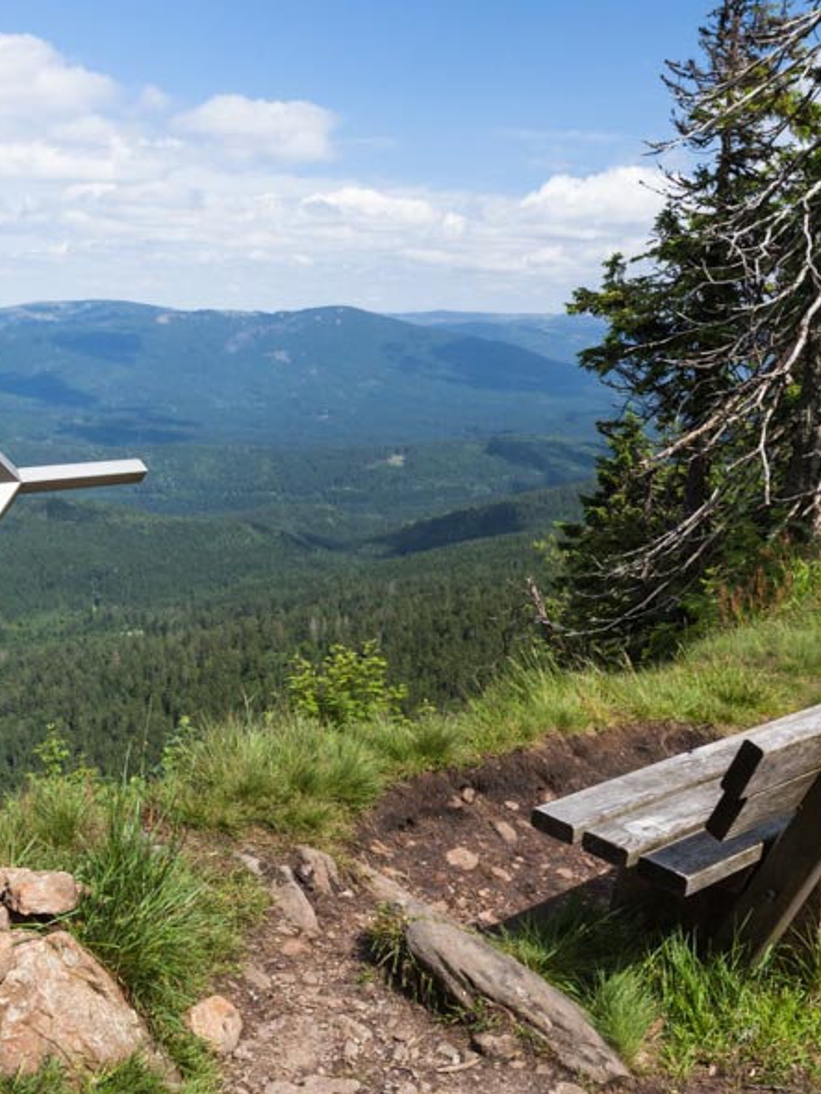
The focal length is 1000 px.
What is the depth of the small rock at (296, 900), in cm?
366.0
